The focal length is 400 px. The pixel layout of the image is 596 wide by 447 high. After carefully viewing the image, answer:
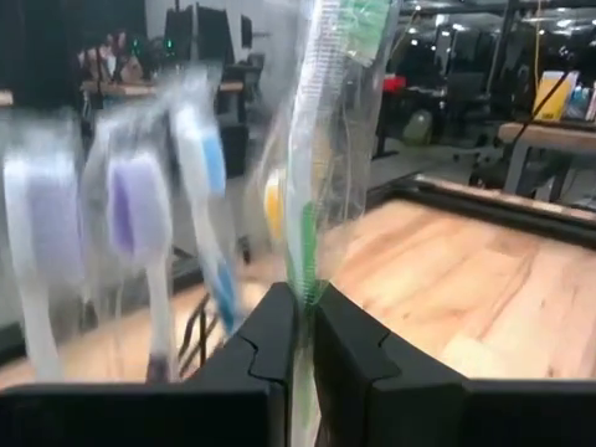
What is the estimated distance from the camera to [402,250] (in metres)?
0.540

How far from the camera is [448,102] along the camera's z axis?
13.999 ft

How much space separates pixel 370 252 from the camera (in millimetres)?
524

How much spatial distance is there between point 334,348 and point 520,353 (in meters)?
0.345

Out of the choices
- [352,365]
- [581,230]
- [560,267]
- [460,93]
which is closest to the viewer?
[352,365]

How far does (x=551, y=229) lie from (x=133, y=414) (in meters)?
0.690

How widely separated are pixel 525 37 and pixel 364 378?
16.540ft

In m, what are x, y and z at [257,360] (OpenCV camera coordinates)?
(-0.007, 0.022, 0.064)

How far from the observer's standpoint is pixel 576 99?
191.8 cm

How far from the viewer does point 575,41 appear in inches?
157.43

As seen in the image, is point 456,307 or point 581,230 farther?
point 581,230

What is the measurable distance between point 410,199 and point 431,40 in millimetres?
4448

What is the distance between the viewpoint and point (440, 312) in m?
0.405

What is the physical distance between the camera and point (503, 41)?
4254 millimetres

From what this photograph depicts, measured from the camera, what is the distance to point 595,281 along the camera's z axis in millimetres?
494

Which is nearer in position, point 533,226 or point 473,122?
point 533,226

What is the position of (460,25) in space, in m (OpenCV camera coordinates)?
(1.723, -2.122, 4.447)
